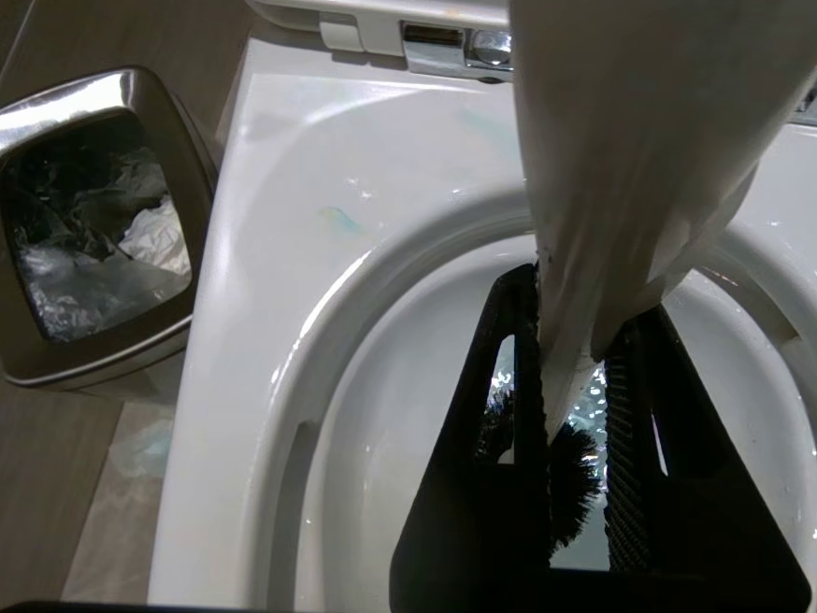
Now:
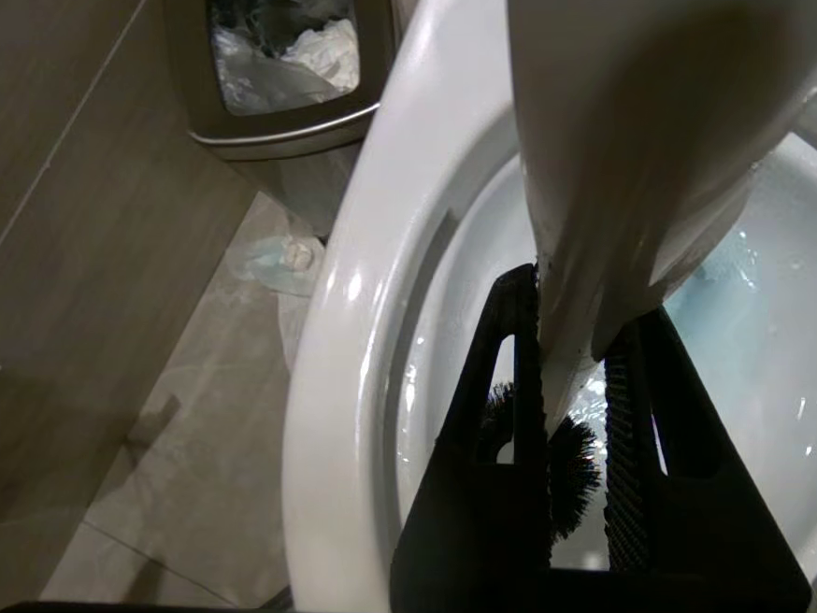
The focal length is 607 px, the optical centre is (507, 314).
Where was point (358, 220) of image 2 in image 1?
[188, 481]
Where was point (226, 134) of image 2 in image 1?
[53, 369]
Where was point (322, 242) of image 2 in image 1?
hidden
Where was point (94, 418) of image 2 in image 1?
out of view
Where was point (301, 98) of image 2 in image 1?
[138, 300]
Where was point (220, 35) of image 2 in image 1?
[28, 255]
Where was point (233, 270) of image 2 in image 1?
[121, 469]
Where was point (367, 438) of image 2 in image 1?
out of view
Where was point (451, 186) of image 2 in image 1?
[289, 410]
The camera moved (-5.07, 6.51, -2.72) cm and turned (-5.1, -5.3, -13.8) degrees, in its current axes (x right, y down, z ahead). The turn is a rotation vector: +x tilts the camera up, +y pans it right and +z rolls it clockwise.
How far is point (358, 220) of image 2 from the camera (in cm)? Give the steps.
Match in image 1: (188, 481)
Lens distortion: small
Corrected for the turn = (188, 481) rotated by (5.1, 5.3, 13.8) degrees = (238, 350)
Shift in y = 350 - 220 = 130 px
Pixels from centre = 350 - 314 = 36 px
Depth = (focal length · move down - pixels from centre · move ahead) / shift = (607 · 6.51 - 36 · (-2.72)) / 130 = (3951.57 - (-97.92)) / 130 = 4049.49 / 130 = 31.1 cm
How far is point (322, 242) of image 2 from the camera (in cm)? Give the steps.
Match in image 1: hidden, so can't triangulate
Depth ≈ 72.6 cm
